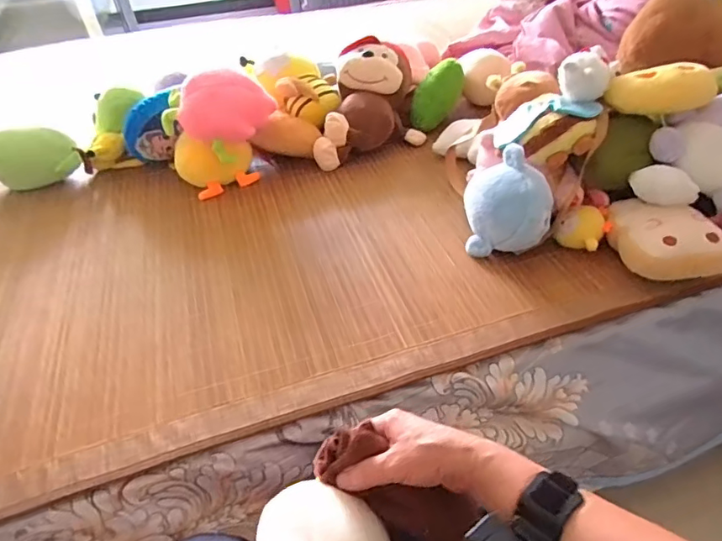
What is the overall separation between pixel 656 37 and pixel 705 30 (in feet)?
0.323

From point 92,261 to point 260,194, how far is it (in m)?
0.315

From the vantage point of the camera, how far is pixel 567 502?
0.359 m

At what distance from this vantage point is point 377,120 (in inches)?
44.16

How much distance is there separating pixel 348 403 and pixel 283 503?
0.224 m

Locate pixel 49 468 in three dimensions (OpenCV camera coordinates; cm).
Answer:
(-35.1, 22.4, 61.6)

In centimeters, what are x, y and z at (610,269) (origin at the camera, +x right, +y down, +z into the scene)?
(39.4, -0.2, 78.4)

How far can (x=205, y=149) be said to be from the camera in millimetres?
1078

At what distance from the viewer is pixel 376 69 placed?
1.161 metres

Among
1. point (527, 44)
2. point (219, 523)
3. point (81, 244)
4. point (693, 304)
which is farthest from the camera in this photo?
point (527, 44)

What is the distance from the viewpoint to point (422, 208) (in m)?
0.968

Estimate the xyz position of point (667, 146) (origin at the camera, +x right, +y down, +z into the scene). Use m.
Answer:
(0.483, -0.195, 0.775)

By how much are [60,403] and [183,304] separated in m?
0.200

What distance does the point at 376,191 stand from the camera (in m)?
1.025

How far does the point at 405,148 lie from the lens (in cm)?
115.4

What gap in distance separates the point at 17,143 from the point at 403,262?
0.785 m

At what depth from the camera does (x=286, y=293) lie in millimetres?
807

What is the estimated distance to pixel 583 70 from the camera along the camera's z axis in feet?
2.566

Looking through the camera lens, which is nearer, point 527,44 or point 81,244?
point 81,244

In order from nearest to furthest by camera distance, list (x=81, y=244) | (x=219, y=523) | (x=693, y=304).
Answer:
1. (x=219, y=523)
2. (x=693, y=304)
3. (x=81, y=244)

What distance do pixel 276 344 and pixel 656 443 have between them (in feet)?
2.003

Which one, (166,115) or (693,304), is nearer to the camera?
(693,304)

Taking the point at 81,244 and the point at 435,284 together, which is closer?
the point at 435,284
